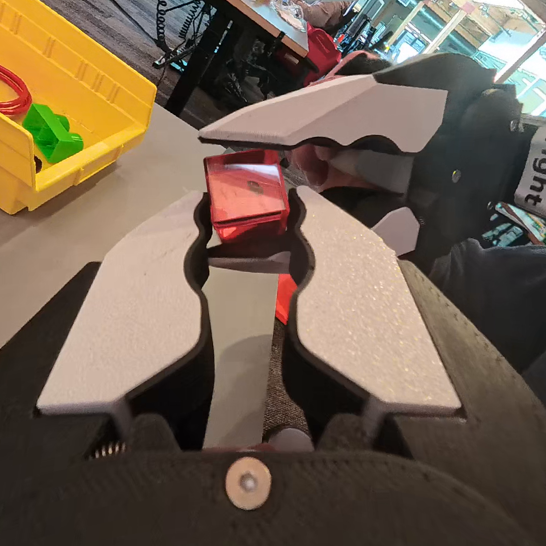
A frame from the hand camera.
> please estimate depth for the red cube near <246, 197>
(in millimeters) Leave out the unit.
116
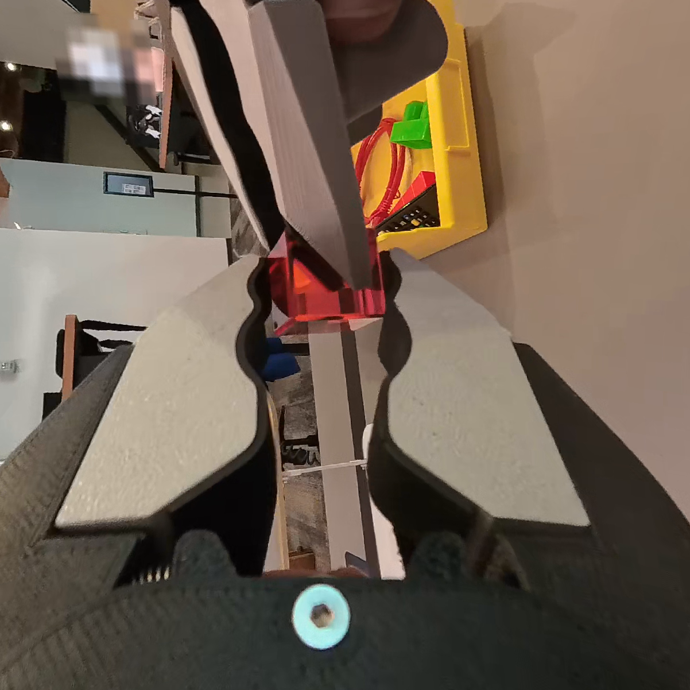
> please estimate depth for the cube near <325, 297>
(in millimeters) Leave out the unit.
114
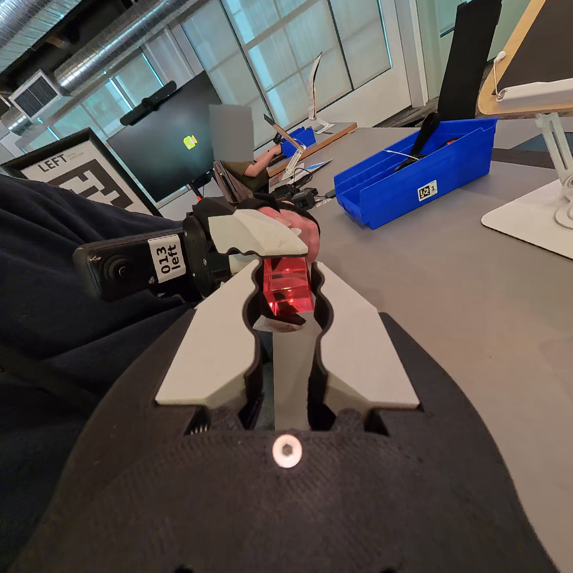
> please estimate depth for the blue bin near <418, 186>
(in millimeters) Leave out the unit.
510
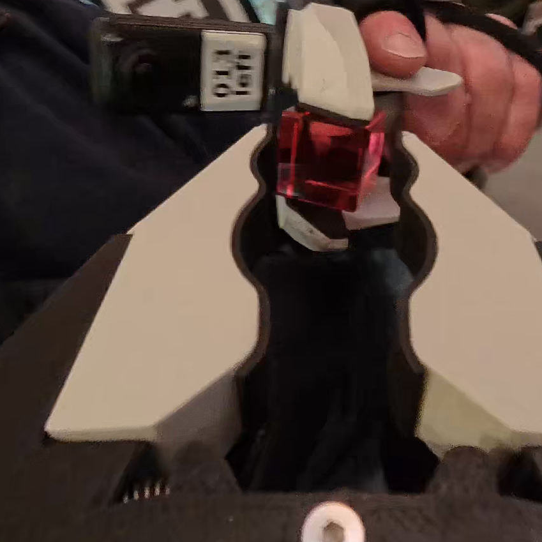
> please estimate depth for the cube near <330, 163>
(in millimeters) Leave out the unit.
133
